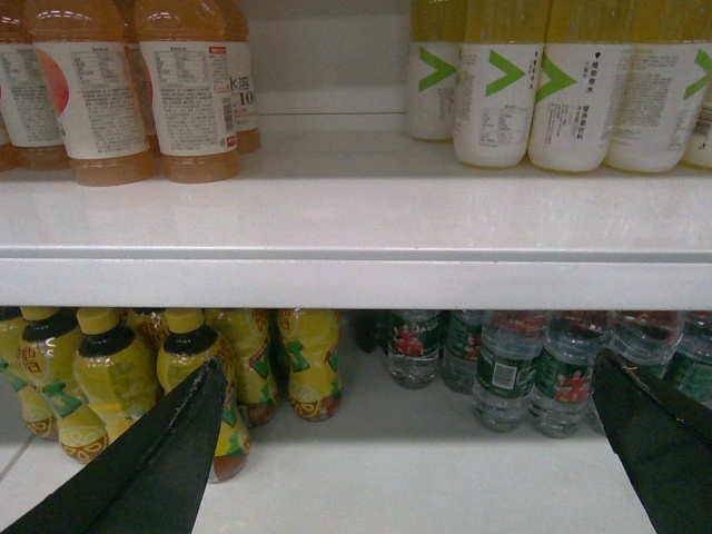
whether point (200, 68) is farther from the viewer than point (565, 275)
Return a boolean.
true
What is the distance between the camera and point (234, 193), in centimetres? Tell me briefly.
Its depth is about 34.4 centimeters.
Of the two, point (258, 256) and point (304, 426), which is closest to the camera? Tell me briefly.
It looks like point (258, 256) is nearer.
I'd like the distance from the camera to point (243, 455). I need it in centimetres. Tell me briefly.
I'd say 46.4 centimeters.
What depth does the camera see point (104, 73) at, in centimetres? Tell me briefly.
32.8 centimeters from the camera.
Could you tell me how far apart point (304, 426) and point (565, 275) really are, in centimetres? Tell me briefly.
Estimated: 37.8 centimeters.
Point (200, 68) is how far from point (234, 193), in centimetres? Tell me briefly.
About 9.4 centimeters, straight-line.
